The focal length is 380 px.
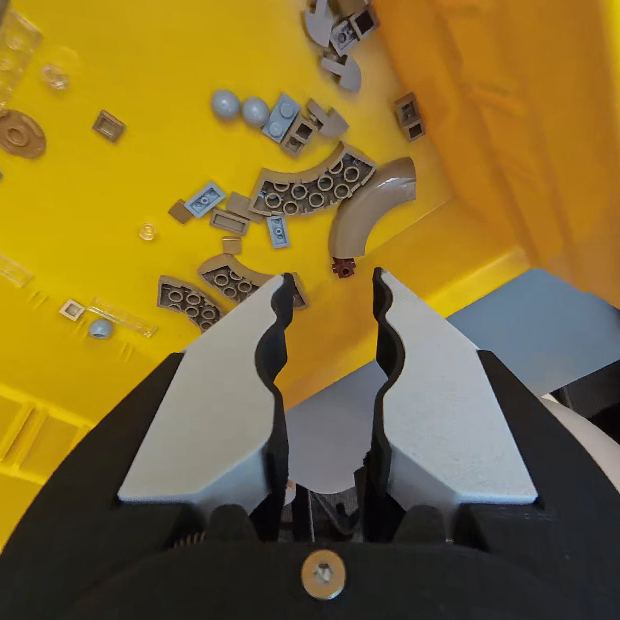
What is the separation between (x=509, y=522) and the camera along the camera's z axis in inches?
2.27

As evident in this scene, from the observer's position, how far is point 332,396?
268mm

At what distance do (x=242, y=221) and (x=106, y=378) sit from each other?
10.2 cm

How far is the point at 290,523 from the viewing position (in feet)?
2.674

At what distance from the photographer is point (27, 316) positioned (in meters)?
0.177

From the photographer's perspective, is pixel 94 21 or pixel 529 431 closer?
pixel 529 431

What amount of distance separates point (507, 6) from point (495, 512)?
0.298ft

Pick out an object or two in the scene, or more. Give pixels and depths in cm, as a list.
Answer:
- tan arch [372,205]: 16.5 cm
- yellow bin [137,4]: 12.4 cm

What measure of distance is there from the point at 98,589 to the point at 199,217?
137mm

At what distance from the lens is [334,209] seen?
0.174 meters

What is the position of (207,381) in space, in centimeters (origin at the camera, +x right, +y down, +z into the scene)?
(-2.3, 1.6, 8.8)

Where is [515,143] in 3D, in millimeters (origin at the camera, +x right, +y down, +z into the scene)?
(55, -44, 98)

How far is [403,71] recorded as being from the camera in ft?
0.443

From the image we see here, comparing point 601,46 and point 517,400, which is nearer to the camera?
point 601,46

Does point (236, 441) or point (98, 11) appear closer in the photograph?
point (236, 441)

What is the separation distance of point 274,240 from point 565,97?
0.125 metres

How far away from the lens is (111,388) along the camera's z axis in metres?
0.192

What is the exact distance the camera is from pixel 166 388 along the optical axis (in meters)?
0.087
